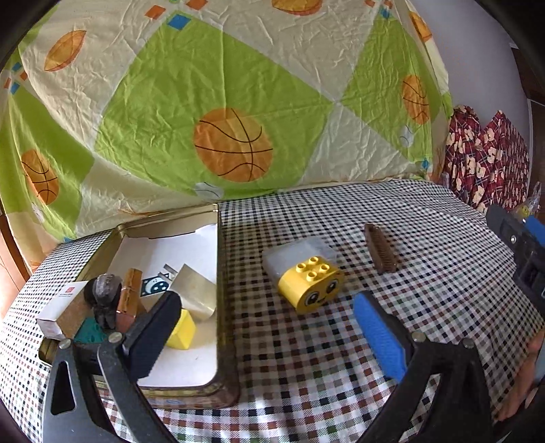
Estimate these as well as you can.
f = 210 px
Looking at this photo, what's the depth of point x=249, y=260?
277 mm.

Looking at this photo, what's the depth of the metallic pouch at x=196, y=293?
181 mm.

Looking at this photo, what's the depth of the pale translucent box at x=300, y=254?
243 mm.

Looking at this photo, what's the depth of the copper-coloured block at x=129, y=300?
162 mm.

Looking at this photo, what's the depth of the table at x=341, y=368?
134 mm.

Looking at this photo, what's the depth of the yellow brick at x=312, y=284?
175 mm.

